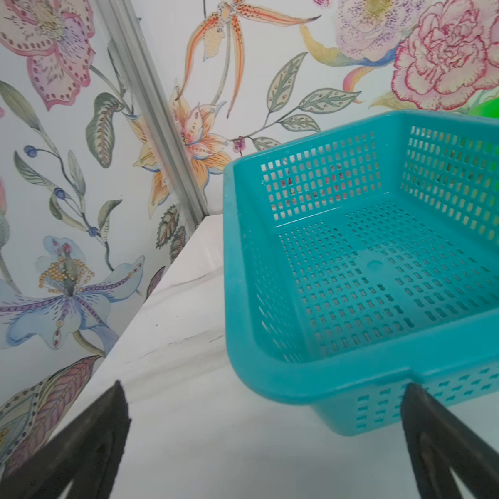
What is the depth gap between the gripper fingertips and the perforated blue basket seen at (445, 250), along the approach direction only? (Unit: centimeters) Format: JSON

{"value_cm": 19.0}

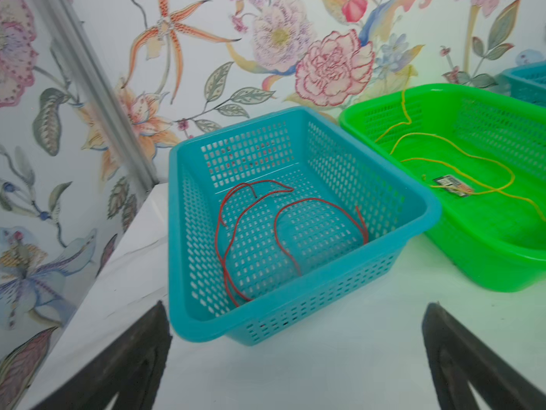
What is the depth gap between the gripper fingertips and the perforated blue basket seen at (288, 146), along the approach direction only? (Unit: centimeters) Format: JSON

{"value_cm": 42.5}

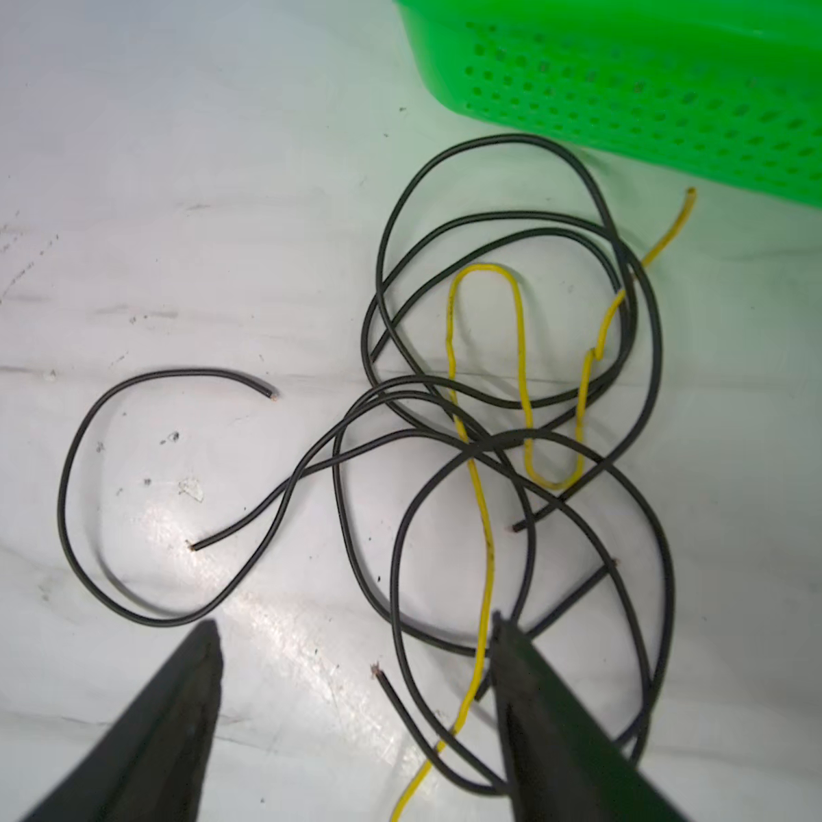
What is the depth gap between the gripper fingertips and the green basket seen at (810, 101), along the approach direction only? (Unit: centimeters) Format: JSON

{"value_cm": 8.2}

